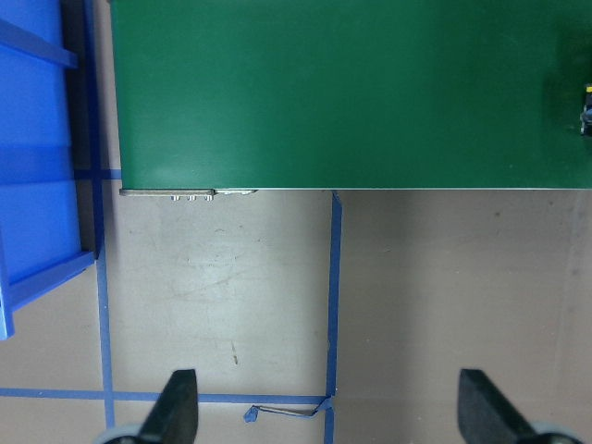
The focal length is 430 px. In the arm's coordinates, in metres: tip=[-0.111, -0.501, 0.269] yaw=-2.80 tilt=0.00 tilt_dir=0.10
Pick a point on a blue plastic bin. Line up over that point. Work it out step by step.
Blue plastic bin: pixel (42, 254)
Where the gripper would land: (314, 249)
Offset right in the picture: about -0.233 m
Offset up in the picture: about 0.013 m
Picture right, in the arm's axes = (cos(yaw), sin(yaw)) = (cos(-2.80), sin(-2.80)) = (-0.942, -0.335)
Picture up, in the arm's axes = (-sin(yaw), cos(yaw)) = (0.335, -0.942)
Move = offset right * picture right + offset up * picture up = -0.233 * (-0.942, -0.335) + 0.013 * (0.335, -0.942) = (0.224, 0.066) m
Goal = tip + move = (-0.111, -0.501) + (0.224, 0.066) = (0.113, -0.435) m
Length of the move = sqrt(0.224^2 + 0.066^2) = 0.234 m
Already lined up (within 0.02 m)? 0.234 >= 0.02, so no
